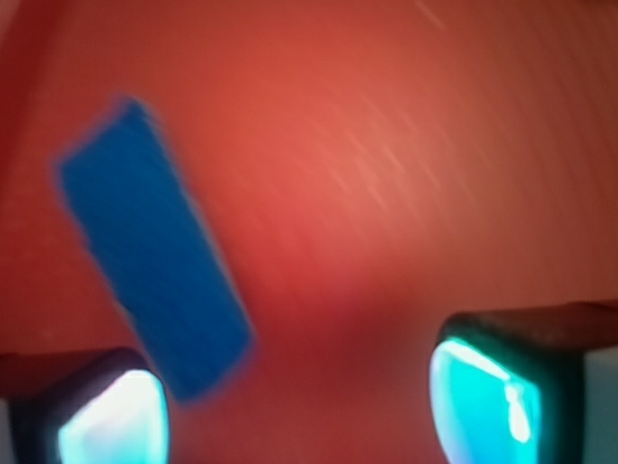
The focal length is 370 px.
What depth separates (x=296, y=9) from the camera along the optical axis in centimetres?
10.7

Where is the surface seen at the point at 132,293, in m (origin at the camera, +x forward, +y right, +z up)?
(0.108, -0.053, -0.018)

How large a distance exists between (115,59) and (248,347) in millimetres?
95

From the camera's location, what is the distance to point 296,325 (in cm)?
10.9

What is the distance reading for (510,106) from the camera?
110 mm

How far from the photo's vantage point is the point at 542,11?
11.0 centimetres

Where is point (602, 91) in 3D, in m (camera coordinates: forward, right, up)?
(0.111, 0.093, 0.045)

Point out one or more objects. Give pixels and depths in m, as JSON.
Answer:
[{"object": "sponge", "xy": [154, 247], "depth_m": 0.108}]

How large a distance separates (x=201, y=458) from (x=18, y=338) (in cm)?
6.9

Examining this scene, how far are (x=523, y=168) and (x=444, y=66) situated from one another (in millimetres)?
39

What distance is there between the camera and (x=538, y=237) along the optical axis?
4.37 inches

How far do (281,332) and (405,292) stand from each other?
3.9 centimetres

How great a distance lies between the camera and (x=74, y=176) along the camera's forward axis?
0.107 metres

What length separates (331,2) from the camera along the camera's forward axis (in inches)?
4.21

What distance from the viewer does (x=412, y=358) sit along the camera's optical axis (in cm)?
11.0
